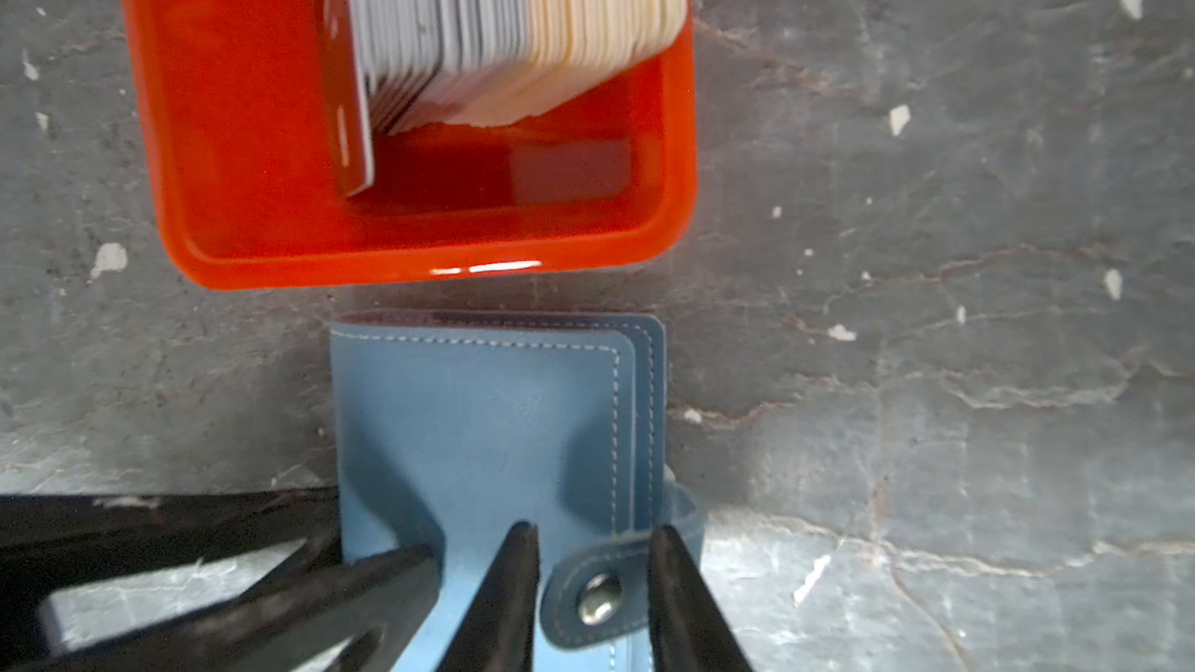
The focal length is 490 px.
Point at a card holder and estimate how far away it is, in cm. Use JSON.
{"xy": [496, 415], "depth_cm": 10.9}
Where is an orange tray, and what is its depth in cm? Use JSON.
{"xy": [569, 191], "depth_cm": 12.0}
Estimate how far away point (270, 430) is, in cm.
13.5
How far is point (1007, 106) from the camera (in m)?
0.108
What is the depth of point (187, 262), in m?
0.088
